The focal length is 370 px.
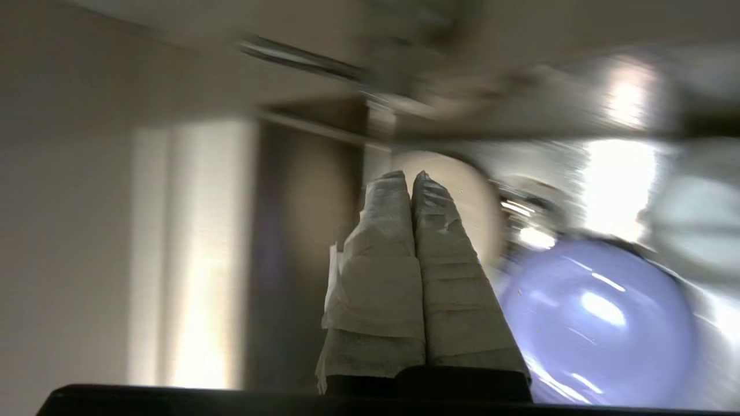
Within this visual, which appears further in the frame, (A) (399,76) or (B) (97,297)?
(B) (97,297)

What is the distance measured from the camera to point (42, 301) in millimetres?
435

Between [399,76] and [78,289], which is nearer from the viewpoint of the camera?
[399,76]

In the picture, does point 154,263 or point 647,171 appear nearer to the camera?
point 647,171

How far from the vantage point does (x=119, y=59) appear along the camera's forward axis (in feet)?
1.506

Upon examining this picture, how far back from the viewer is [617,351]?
371 millimetres

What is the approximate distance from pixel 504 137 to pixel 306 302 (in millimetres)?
335

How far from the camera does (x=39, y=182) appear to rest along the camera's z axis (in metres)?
0.419

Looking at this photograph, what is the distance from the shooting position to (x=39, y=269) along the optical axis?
429 mm

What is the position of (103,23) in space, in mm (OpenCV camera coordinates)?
(-324, -226, 442)

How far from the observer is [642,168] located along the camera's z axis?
35.4 cm

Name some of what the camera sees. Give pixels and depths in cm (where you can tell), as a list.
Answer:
- cream plate [462, 196]
- lilac plate [601, 324]: 37.9 cm

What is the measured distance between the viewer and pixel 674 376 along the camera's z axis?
0.336 metres

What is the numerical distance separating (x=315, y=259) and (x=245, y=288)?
0.357ft

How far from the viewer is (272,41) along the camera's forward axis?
38.8cm

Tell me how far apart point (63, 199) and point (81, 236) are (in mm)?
50

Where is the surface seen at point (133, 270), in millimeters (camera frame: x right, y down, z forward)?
(-326, 81, 503)

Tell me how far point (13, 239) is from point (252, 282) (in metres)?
0.265
